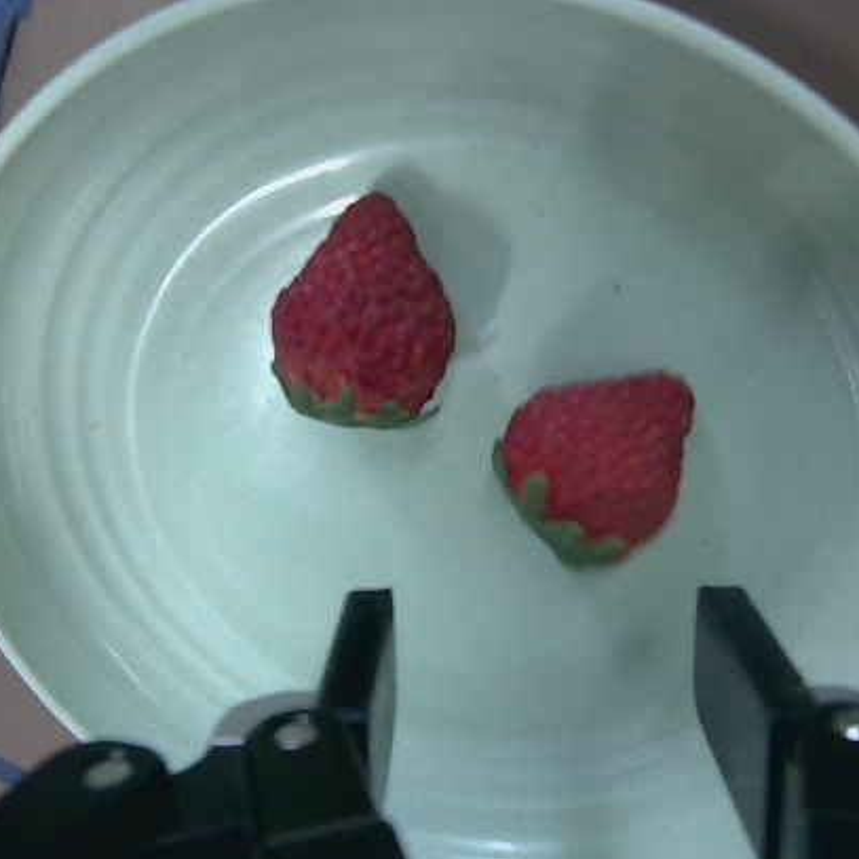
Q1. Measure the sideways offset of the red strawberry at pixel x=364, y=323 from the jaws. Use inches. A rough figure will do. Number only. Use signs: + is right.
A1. -1

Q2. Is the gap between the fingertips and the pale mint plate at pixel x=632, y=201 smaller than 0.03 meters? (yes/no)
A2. No

